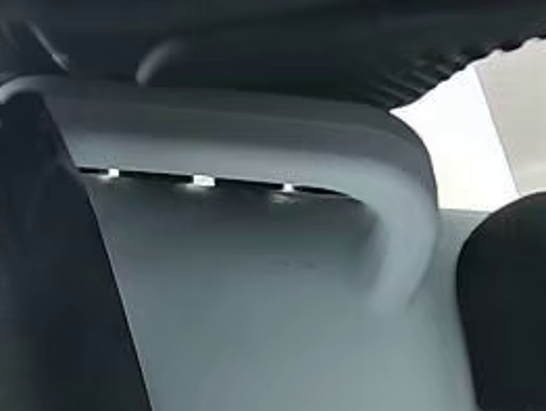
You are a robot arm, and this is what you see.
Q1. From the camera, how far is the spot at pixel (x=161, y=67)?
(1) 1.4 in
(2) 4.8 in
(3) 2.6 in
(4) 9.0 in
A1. 3

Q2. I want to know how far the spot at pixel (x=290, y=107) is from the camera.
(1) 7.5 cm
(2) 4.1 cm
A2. 1

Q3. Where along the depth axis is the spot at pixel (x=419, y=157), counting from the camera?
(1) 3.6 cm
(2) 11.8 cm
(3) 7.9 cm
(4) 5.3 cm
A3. 3

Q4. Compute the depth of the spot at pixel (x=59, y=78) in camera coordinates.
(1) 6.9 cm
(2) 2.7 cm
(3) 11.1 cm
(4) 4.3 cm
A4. 1

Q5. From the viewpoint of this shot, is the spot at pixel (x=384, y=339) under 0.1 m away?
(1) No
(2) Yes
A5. 2

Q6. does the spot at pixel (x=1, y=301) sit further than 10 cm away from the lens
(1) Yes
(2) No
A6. 2

